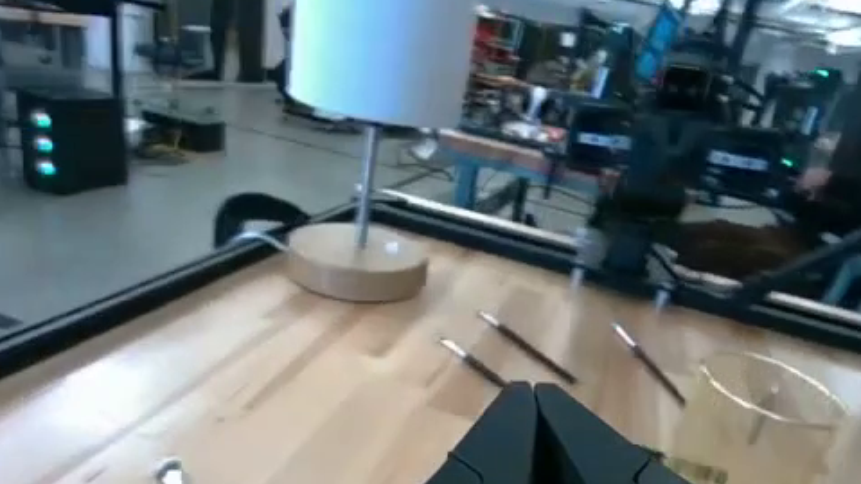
Q: Using a heat-style depth colormap where near is light and far is dark, would the cup located at (761, 418) or the white cylinder located at (381, 38) be the darker patch? Answer the white cylinder located at (381, 38) or the cup located at (761, 418).
A: The white cylinder
Q: Suppose the gripper picks items starting from the bottom of the frame and working up. Which of the cup located at (761, 418) or the white cylinder located at (381, 38) does it pick second?
A: The white cylinder
Q: To get the cup located at (761, 418) sharp after focusing on the white cylinder located at (381, 38), would the focus have to move closer in?
A: Yes
Q: Were this image turned on its side clockwise, would the cup located at (761, 418) be shown above or below the white cylinder located at (381, 38)?
A: Below
Q: Tracing a straight line with your finger from the white cylinder located at (381, 38) toward the cup located at (761, 418), do you move left or right?
A: Right
